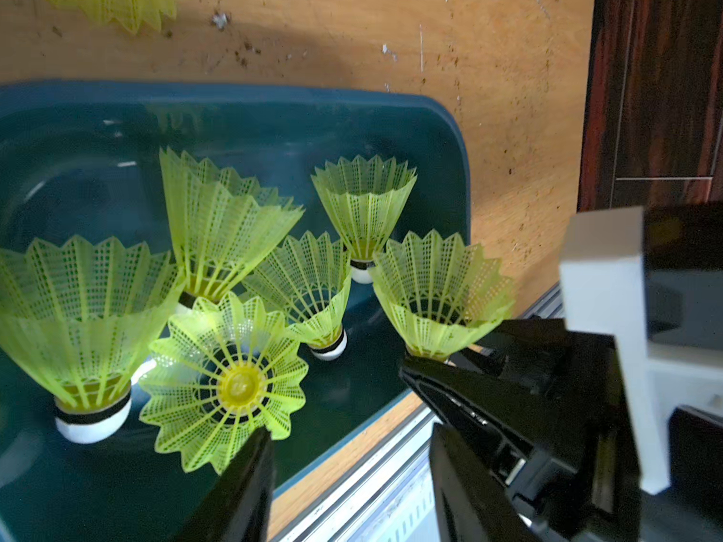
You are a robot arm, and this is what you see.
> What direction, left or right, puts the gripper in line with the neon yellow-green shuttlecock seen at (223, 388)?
left
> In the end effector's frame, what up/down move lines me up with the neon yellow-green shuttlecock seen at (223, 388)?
35 mm down
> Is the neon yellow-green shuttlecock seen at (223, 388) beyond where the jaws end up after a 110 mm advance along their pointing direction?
no
